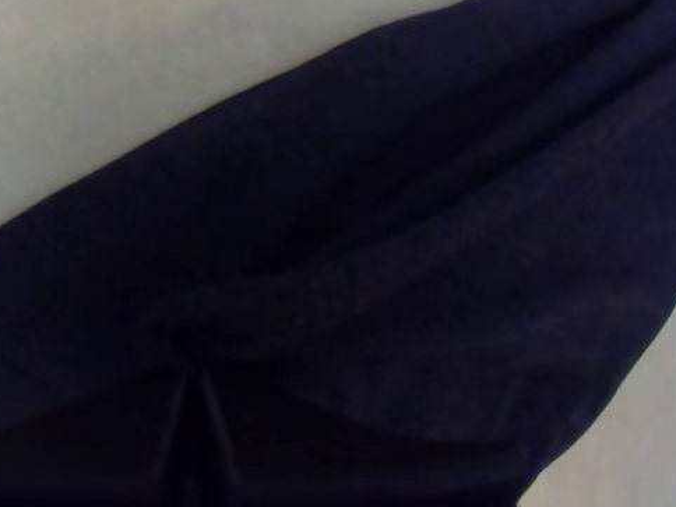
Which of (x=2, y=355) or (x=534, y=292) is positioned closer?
(x=2, y=355)

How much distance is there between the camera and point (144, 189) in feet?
0.390

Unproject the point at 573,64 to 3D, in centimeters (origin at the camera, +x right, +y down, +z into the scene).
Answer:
(10.4, -7.4, 17.4)

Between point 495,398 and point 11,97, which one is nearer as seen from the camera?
point 11,97

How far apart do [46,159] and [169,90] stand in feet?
0.131

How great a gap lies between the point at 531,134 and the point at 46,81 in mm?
162

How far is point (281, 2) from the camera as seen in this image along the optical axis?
0.438 feet

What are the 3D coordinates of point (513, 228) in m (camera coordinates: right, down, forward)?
(0.064, -0.008, 0.166)

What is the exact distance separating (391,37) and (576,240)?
11.0 cm

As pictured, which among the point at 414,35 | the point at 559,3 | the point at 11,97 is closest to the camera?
the point at 11,97

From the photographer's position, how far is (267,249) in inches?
5.26

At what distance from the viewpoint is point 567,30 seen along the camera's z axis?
0.565 feet

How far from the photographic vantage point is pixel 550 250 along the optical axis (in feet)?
0.579

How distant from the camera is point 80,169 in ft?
0.378

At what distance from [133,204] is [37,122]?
3.7 cm

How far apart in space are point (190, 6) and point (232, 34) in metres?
0.015

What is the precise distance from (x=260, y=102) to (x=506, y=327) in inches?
4.59

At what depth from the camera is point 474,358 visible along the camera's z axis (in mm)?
168

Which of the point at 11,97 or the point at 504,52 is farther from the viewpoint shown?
the point at 504,52

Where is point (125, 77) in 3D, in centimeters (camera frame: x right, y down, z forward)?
(-5.7, -5.0, 11.8)

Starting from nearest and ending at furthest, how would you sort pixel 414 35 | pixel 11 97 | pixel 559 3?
pixel 11 97, pixel 414 35, pixel 559 3

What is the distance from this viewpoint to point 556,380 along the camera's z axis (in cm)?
19.2

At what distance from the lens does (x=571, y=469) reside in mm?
209
